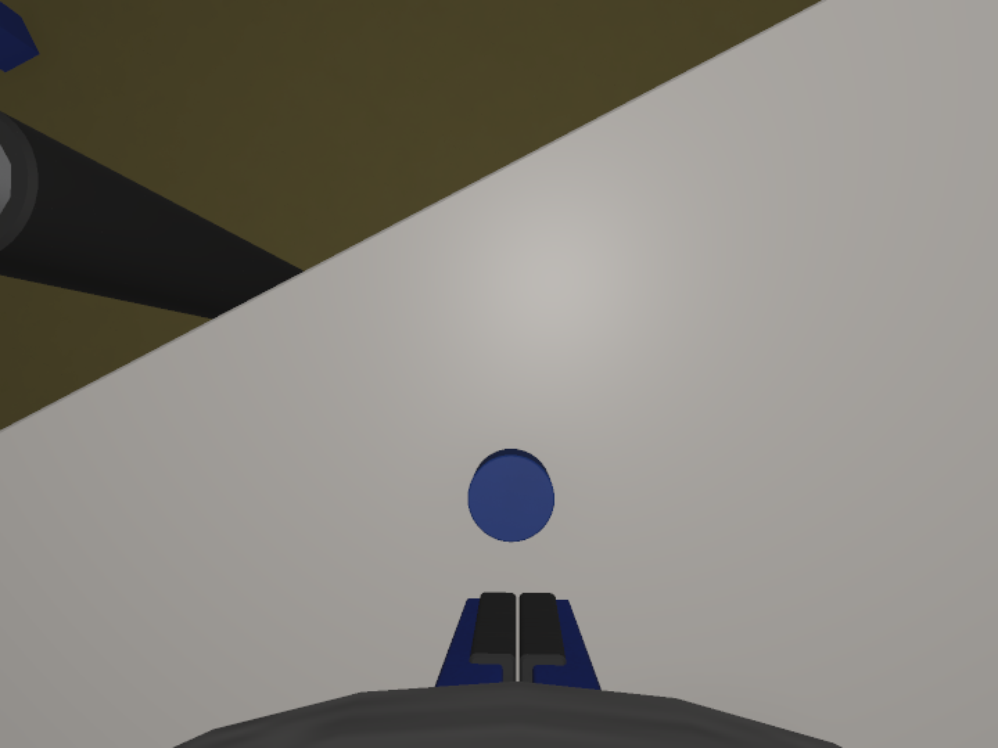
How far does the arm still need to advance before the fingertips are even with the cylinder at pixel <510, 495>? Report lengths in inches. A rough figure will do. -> 7 in
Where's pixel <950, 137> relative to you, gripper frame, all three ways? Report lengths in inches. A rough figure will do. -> Right: 9 in, up: 7 in and forward: 8 in
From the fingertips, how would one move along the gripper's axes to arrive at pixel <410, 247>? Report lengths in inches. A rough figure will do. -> Left: 2 in, up: 5 in and forward: 8 in
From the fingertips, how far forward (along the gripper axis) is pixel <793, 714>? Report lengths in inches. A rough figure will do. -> 8 in
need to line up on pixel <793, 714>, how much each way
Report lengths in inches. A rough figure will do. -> Right: 6 in and down: 5 in
